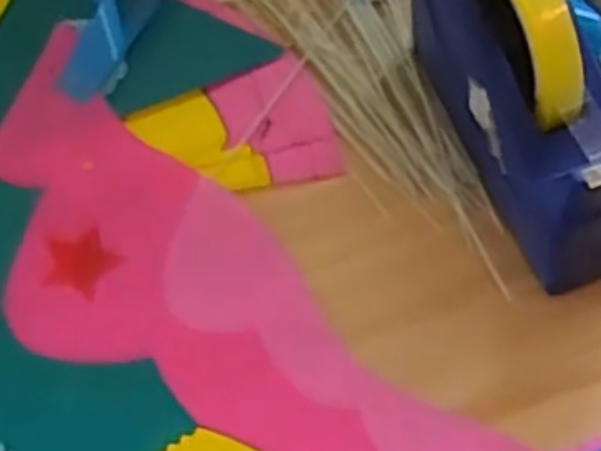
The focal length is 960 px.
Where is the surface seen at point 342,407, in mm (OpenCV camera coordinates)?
(24, 96, 510)

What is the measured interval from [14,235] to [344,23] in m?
0.235

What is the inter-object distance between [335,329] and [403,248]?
0.201ft

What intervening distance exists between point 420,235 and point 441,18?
124 millimetres

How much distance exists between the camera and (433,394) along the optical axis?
19.69 inches

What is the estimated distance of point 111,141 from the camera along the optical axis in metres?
0.614

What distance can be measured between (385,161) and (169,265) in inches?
5.41

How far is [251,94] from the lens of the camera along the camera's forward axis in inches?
24.34

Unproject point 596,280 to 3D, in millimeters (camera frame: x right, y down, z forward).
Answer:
(164, 30, 509)

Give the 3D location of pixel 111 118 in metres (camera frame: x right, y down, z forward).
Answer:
(-0.110, -0.065, 0.623)

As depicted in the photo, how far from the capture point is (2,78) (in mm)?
648

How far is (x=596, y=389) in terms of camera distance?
0.484 m

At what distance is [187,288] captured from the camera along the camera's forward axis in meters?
0.557

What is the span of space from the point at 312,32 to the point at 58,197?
0.185 metres

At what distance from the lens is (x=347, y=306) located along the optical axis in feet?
1.760

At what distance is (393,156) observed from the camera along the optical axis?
0.576 m

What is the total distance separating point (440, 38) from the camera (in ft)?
1.807
